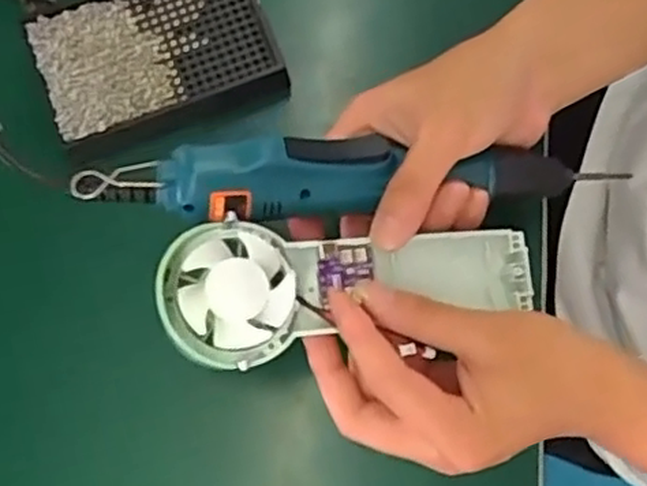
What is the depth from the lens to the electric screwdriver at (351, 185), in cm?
37.0
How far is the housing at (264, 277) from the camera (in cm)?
35.6
